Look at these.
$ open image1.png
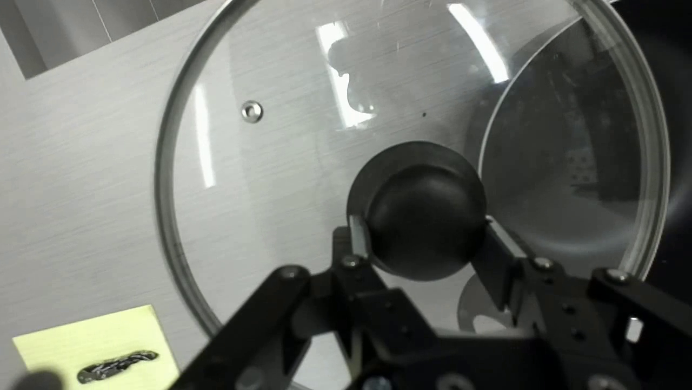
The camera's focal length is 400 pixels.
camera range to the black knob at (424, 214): 6.0 in.
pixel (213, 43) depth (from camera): 7.7 in.
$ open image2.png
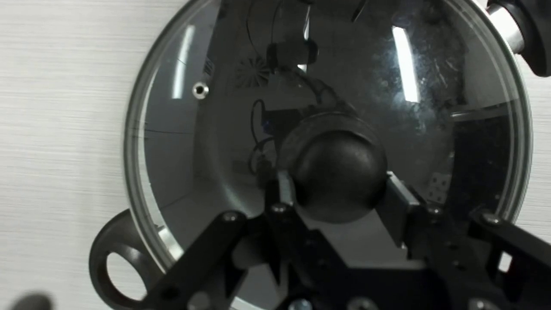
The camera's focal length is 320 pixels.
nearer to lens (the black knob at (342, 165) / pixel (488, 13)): The black knob at (342, 165).
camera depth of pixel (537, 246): 4.1 in.
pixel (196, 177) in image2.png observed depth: 8.5 in.
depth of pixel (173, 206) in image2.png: 8.7 in.
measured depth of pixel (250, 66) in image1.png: 16.3 in.
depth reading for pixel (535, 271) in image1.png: 4.9 in.
